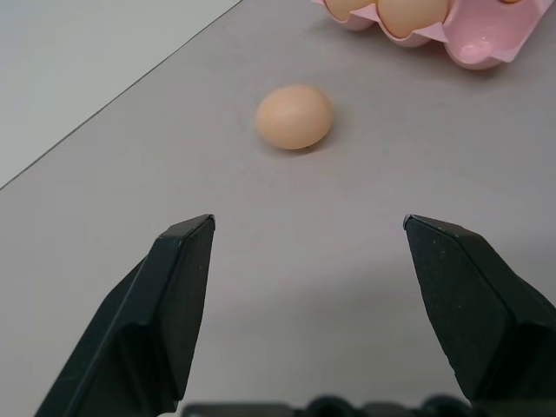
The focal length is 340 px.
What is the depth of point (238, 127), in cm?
24.3
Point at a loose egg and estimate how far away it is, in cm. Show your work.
Position in the image: (295, 115)
Opposite edges: (254, 117), (333, 117)
Size in the image = 333 - 254 = 79 px
Real size ≈ 4.7 cm
Distance = focal length * real size / size in the image = 340 * 4.7 / 79 = 20.2 cm
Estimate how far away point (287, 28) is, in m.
0.28
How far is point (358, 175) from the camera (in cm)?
20.2
